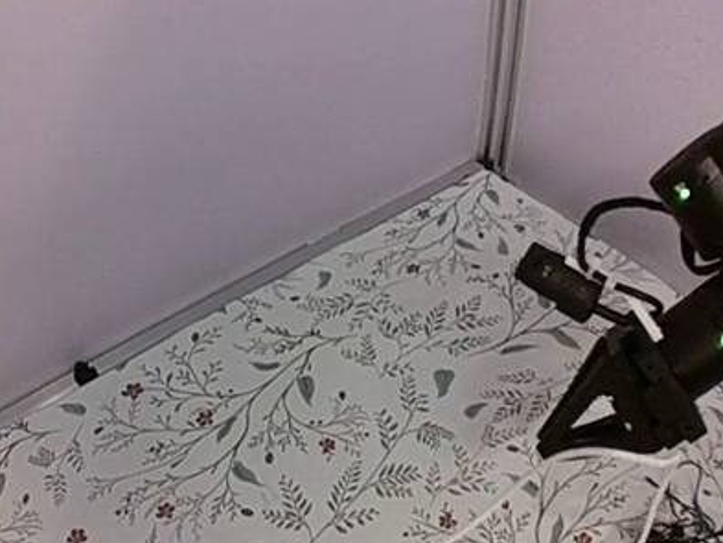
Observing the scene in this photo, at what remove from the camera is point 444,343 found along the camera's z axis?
0.57m

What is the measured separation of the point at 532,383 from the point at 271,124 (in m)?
0.33

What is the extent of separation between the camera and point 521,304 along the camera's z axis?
1.978ft

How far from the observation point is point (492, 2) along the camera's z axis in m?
0.68

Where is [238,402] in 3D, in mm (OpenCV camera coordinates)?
(-104, 111, 517)

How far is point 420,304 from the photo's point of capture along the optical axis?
602mm

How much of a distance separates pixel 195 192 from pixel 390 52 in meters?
0.25

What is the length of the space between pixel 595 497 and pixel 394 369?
20.5cm

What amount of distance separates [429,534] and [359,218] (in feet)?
1.28

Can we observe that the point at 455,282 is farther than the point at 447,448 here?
Yes

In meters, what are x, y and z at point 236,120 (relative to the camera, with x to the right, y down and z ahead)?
(-0.109, -0.135, 0.538)

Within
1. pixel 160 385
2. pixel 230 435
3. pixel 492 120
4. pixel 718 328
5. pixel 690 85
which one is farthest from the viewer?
pixel 492 120

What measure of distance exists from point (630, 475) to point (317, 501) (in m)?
0.25

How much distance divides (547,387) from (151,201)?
38.2 centimetres

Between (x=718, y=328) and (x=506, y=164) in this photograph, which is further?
(x=506, y=164)

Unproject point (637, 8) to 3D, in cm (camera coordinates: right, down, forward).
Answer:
(28.7, -27.0, 56.9)

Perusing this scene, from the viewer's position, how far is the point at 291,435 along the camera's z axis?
1.623 feet

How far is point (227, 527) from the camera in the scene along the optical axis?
43.3 centimetres

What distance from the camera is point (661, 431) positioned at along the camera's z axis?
327 mm

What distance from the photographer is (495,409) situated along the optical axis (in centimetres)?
51.3

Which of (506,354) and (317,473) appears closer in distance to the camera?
(317,473)

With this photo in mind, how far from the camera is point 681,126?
59.2 centimetres

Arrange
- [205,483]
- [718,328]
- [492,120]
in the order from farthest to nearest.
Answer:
[492,120]
[205,483]
[718,328]
